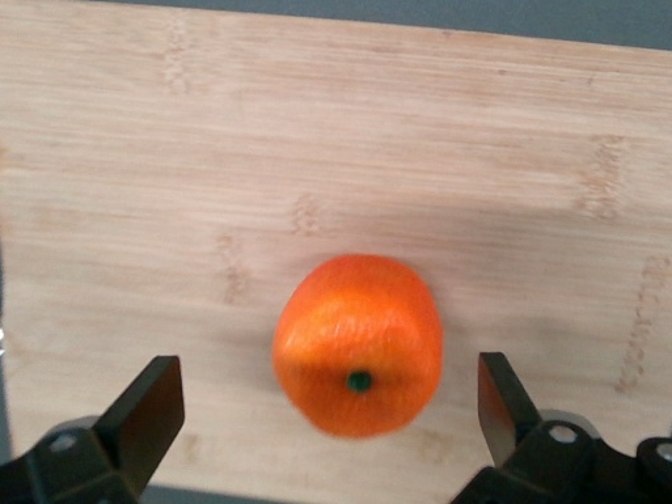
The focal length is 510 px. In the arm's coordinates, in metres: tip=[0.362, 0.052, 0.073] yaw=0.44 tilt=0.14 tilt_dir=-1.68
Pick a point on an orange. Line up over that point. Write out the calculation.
Orange: pixel (358, 330)
Spot straight below the gripper: (338, 360)
Error right in the picture ≈ 0.007 m
Error up in the picture ≈ 0.011 m
Picture right, in the arm's axes = (cos(yaw), sin(yaw)) = (cos(0.44), sin(0.44)) = (0.905, 0.426)
Picture up, in the arm's axes = (-sin(yaw), cos(yaw)) = (-0.426, 0.905)
Move = error right × picture right + error up × picture up = 0.007 × (0.905, 0.426) + 0.011 × (-0.426, 0.905) = (0.002, 0.013) m
Goal = tip + move = (0.362, 0.052) + (0.002, 0.013) = (0.364, 0.065) m
Length of the move = √(0.002² + 0.013²) = 0.013 m
Lined up before moving (within 0.02 m)? 0.013 < 0.02, so yes
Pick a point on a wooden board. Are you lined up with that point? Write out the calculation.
Wooden board: pixel (184, 157)
Spot straight below the gripper: (338, 360)
Error right in the picture ≈ -0.073 m
Error up in the picture ≈ 0.066 m
Picture right, in the arm's axes = (cos(yaw), sin(yaw)) = (cos(0.44), sin(0.44)) = (0.905, 0.426)
Picture up, in the arm's axes = (-sin(yaw), cos(yaw)) = (-0.426, 0.905)
Move = error right × picture right + error up × picture up = -0.073 × (0.905, 0.426) + 0.066 × (-0.426, 0.905) = (-0.094, 0.029) m
Goal = tip + move = (0.362, 0.052) + (-0.094, 0.029) = (0.268, 0.081) m
Length of the move = √((-0.094)² + 0.029²) = 0.098 m
Lined up (within 0.02 m)? 0.098 ≥ 0.02, so no
